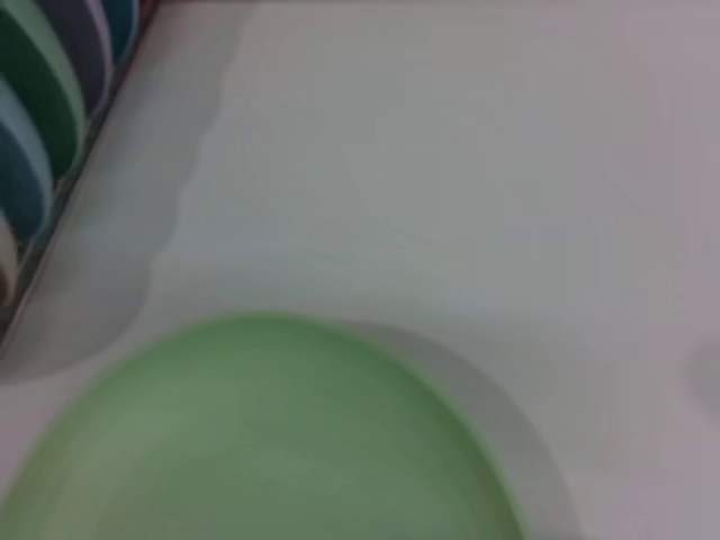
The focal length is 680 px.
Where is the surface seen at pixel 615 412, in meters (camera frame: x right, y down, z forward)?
(0.112, 0.064, 0.311)

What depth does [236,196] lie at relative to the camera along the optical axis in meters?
0.390

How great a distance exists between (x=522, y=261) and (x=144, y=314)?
20.2cm

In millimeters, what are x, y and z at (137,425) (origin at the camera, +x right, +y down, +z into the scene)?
(-104, 70, 310)

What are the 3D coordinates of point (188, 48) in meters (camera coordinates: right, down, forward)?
(-0.116, -0.144, 0.444)

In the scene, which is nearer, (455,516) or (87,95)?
(455,516)

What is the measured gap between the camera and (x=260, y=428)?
1.014 feet

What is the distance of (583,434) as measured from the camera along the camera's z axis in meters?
0.309

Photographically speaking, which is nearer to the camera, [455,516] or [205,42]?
[455,516]

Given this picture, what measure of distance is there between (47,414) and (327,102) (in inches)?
9.05

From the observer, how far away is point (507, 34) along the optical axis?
40.3 centimetres

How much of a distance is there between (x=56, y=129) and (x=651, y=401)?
0.314 m

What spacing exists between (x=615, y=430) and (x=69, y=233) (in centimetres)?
31.3

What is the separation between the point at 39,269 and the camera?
377 millimetres

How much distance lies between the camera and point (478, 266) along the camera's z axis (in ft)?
1.147

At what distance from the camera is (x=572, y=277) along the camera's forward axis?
34.0 cm

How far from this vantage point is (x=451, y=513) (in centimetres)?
28.7

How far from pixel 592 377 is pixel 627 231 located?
3.10 inches

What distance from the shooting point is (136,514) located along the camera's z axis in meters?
0.302

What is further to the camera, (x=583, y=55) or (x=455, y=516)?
(x=583, y=55)

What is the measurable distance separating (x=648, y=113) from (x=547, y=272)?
0.108 meters
